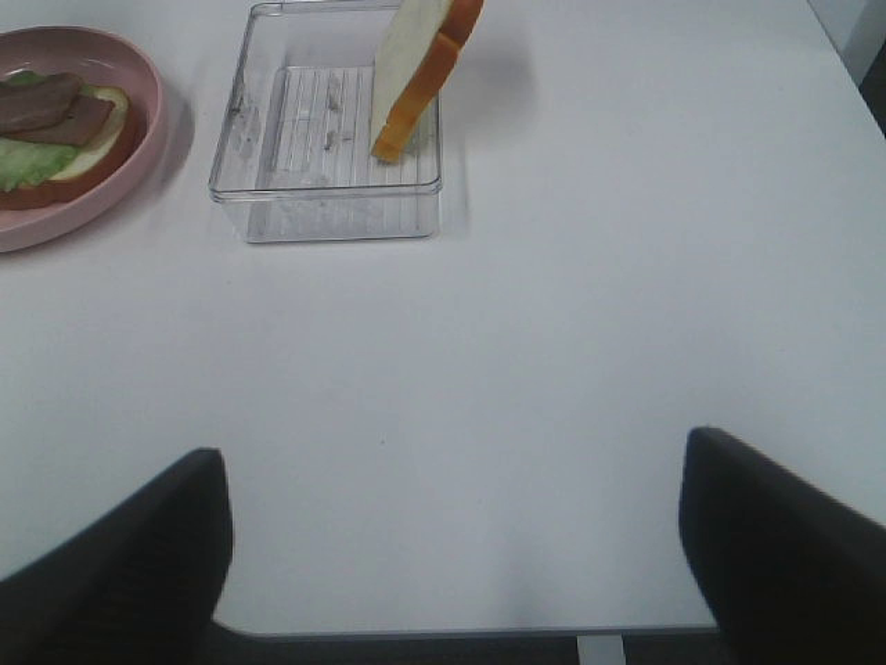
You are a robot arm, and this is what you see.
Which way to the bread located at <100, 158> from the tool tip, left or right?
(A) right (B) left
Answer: (B)
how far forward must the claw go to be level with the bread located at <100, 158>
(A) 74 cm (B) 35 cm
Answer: (B)
